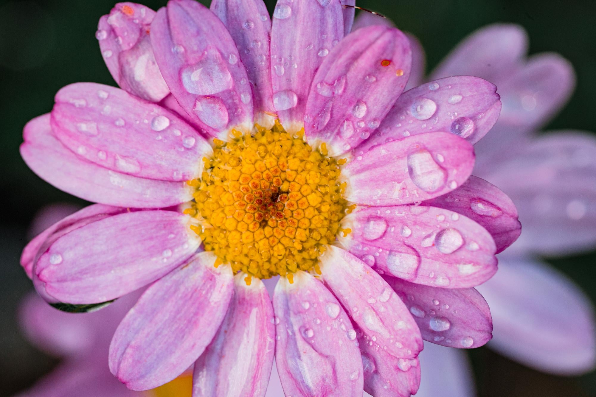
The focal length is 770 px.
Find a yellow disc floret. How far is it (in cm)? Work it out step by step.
Position in the image: (268, 202)
Edges: (186, 212), (344, 188)
Size in pixels = √((344 - 186)² + (212 - 188)²) = 160 px
True size ≈ 1.4 cm
Depth = focal length · true size / size in pixels = 770 · 1.4 / 160 = 6.7 cm
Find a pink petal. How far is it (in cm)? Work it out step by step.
Position in the image: (93, 173)
Edges: (21, 146), (187, 201)
Size in pixels = √((187 - 21)² + (201 - 146)²) = 175 px
True size ≈ 1.4 cm
Depth = focal length · true size / size in pixels = 770 · 1.4 / 175 = 6.2 cm
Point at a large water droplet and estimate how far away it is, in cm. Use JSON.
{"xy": [207, 75], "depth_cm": 6.0}
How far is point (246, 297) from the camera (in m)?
0.066
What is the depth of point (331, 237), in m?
0.066
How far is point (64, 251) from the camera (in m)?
0.060
